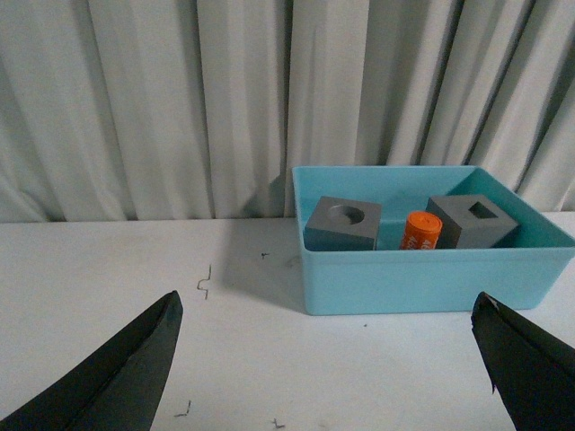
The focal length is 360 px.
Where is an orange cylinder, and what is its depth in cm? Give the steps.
Position in the image: (424, 224)
Endpoints: (405, 228), (438, 236)
Size in pixels = sqrt((438 - 405)^2 + (236 - 228)^2) = 34 px
Real size: about 4.1 cm
Distance from the camera = focal length * real size / size in pixels = 360 * 4.1 / 34 = 43.4 cm
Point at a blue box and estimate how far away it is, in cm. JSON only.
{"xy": [388, 278], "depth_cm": 40.4}
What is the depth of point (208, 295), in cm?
47.0
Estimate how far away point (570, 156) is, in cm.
60.5
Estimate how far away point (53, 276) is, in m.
0.502
